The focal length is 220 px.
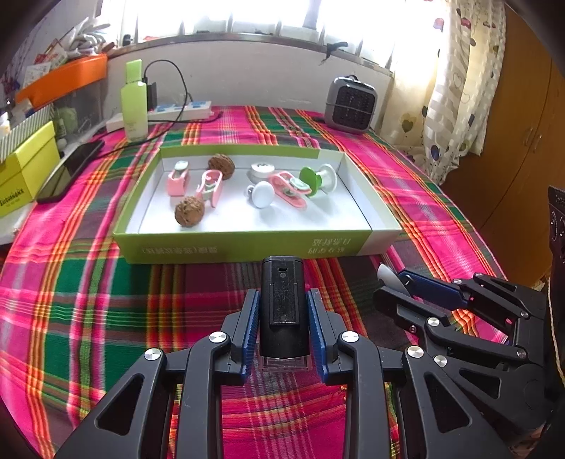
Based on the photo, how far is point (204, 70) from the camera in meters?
0.45

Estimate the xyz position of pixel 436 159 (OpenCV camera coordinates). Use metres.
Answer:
(0.473, -0.247, 0.511)

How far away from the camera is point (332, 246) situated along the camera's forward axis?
17.6 cm

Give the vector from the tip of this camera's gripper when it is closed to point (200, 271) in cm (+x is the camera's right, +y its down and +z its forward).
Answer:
(-6.4, -1.0, 3.0)

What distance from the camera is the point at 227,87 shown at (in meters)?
0.50

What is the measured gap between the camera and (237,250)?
0.16 metres

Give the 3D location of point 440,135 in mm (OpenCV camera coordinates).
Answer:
(476, -317, 470)

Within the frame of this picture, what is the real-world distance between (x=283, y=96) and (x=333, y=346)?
692mm

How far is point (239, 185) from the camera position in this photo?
237 millimetres

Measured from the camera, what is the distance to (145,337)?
0.385ft

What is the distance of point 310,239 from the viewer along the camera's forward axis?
0.16 m

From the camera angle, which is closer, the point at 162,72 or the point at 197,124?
the point at 197,124

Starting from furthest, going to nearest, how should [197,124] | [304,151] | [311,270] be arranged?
[197,124] → [304,151] → [311,270]

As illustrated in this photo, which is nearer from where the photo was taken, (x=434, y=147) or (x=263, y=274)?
(x=263, y=274)

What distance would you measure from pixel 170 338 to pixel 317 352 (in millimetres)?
101

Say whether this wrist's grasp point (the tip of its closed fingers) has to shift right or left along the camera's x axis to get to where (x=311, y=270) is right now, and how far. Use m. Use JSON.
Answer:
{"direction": "right", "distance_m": 0.025}

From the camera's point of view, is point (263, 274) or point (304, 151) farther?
point (304, 151)

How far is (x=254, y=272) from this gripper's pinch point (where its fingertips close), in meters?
0.04

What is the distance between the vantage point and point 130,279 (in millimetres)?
142

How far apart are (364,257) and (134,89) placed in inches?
16.60

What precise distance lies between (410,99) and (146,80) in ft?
2.59

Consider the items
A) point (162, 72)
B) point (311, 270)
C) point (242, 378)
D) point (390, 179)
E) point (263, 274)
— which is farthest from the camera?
point (162, 72)

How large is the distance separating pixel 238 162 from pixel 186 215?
0.12 metres

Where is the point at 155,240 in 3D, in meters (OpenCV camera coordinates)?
(-0.089, 0.000, 0.134)

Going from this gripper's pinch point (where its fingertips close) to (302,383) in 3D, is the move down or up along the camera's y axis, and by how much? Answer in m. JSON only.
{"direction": "down", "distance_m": 0.056}

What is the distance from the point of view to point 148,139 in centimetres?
30.0
